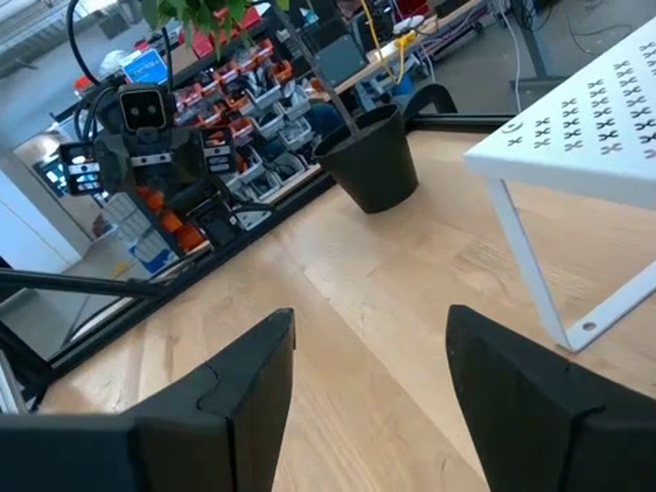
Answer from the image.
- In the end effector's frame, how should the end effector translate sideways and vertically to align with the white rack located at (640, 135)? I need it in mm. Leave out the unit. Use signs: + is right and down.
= [95, -39]
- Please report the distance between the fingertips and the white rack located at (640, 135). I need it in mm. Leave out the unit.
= 116
